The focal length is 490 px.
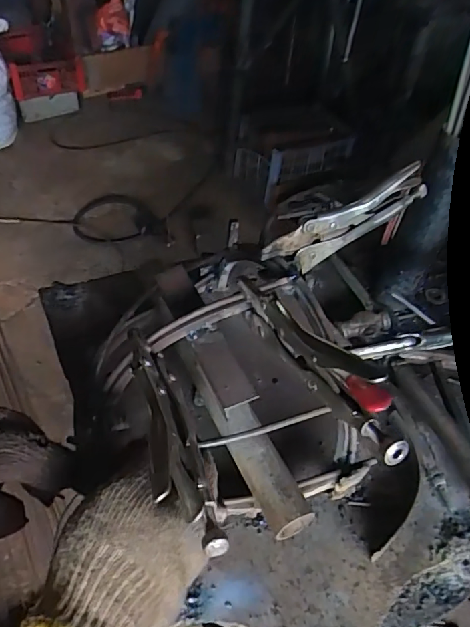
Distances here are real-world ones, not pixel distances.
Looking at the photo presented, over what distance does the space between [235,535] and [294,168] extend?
168.3 centimetres

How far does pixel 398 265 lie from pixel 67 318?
363 millimetres

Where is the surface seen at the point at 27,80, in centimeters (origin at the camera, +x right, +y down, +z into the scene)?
(-89.4, -100.3, 209.3)

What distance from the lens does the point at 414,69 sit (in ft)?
3.688

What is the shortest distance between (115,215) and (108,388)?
1583 mm

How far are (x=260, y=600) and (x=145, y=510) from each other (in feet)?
0.441

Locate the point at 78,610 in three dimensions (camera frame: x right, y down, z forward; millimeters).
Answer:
(-75, 142, 233)

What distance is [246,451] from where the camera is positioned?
0.371m

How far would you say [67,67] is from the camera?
2.120 m

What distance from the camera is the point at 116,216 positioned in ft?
6.092

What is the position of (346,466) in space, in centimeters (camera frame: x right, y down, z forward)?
(8.6, 11.8, 37.4)

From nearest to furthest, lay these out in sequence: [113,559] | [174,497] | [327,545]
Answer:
[113,559] → [174,497] → [327,545]

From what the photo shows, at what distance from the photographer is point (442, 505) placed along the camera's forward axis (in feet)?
1.313

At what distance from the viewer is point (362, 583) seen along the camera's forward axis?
35.3 centimetres

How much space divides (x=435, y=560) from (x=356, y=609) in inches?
3.02

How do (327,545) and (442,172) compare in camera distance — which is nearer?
(327,545)

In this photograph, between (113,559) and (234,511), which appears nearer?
(113,559)

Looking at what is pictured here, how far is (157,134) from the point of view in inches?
90.27

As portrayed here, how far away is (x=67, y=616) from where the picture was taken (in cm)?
23.0

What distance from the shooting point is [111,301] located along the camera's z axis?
0.512 m

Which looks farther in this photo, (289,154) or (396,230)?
(289,154)

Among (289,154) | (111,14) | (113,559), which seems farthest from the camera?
(111,14)

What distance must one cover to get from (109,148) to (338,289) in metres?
1.903
